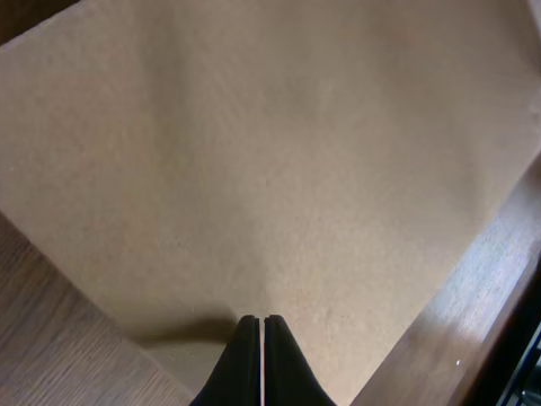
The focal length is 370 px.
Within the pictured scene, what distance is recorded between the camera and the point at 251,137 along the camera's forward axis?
12.2 cm

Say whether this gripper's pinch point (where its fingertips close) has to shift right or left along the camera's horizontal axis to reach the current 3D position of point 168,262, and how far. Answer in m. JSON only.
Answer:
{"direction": "left", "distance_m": 0.030}

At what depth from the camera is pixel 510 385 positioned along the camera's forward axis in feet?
1.050

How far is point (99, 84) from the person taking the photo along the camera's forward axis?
0.376 feet

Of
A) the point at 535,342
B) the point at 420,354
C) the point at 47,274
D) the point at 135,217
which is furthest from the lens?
the point at 535,342

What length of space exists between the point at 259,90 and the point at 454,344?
0.294m

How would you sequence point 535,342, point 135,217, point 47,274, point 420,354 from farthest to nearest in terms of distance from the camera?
1. point 535,342
2. point 420,354
3. point 47,274
4. point 135,217

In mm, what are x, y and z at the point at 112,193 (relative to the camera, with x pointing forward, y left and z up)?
(113, 49, 3)

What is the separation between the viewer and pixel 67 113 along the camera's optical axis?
0.112m

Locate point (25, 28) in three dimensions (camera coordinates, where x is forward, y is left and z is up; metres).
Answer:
(0.163, 0.111, 0.079)

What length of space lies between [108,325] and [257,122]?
0.455 ft

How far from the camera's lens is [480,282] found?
0.319m

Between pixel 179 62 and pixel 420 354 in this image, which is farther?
pixel 420 354

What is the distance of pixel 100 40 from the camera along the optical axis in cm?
11.5

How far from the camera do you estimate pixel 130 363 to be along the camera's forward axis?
0.644 feet

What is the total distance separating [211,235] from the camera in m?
0.116

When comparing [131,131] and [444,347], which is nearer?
[131,131]

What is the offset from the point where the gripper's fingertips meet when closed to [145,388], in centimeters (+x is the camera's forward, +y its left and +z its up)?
(10.6, 6.7, -6.9)

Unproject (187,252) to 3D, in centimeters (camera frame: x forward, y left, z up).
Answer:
(11.5, 2.6, -1.5)

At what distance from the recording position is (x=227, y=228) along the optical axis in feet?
0.386

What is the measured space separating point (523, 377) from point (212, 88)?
0.371 meters

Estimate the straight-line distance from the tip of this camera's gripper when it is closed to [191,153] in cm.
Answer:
6.0

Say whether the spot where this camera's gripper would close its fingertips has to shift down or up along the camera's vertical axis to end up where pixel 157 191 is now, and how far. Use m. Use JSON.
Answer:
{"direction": "up", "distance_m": 0.038}

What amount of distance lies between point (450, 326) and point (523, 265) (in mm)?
105

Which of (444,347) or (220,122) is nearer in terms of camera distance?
(220,122)

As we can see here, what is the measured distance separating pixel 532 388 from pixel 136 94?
39.4cm
